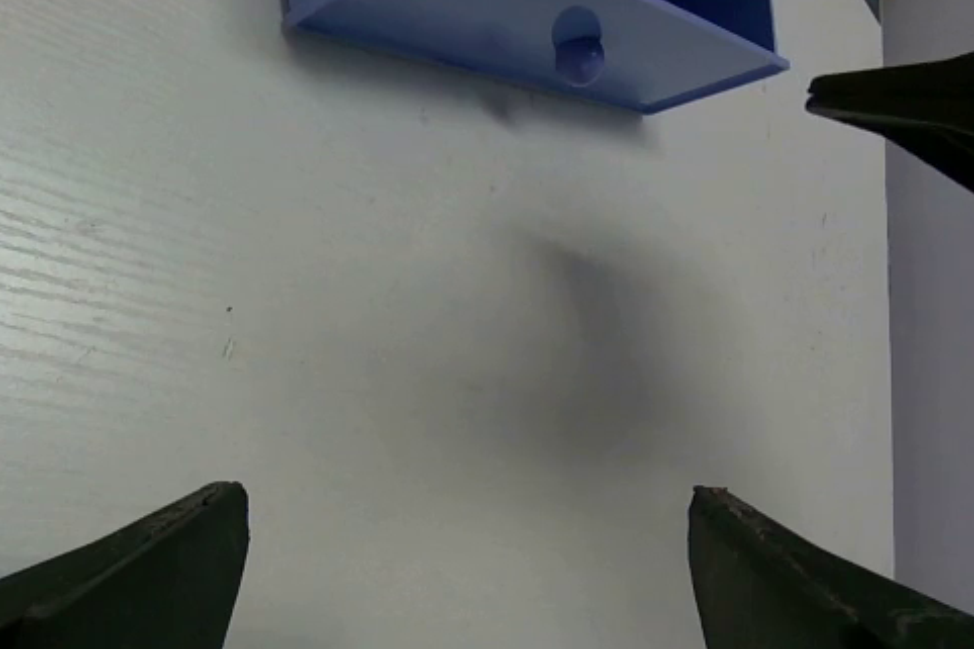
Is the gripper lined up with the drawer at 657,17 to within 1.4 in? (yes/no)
No
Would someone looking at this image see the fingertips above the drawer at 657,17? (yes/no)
No
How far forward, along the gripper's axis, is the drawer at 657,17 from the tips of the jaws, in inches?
8.3 in
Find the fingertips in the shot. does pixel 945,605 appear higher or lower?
Lower
